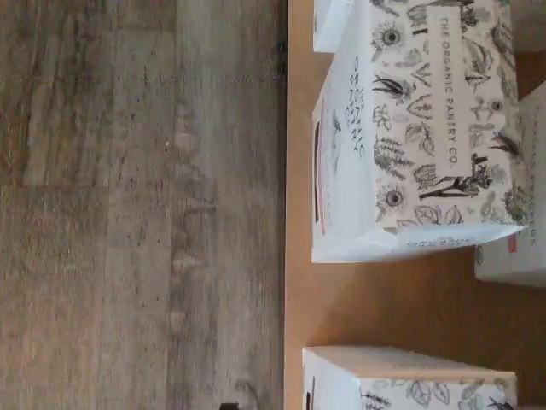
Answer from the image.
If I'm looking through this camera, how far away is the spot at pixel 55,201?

about 445 millimetres

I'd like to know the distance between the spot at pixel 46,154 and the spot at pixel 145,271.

about 134 millimetres

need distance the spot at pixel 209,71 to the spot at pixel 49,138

about 153 millimetres

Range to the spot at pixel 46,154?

about 450 millimetres

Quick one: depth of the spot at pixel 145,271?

about 442 millimetres

